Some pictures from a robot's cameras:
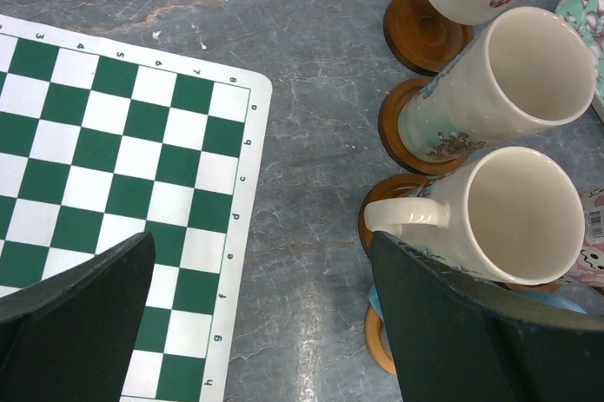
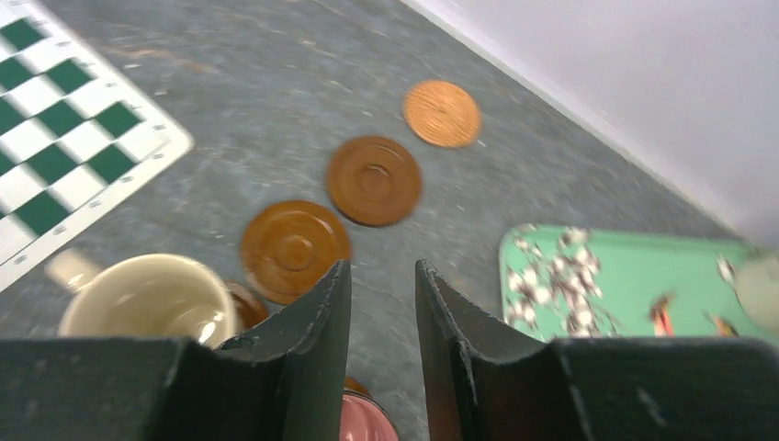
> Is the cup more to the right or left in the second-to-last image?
right
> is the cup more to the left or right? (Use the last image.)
left
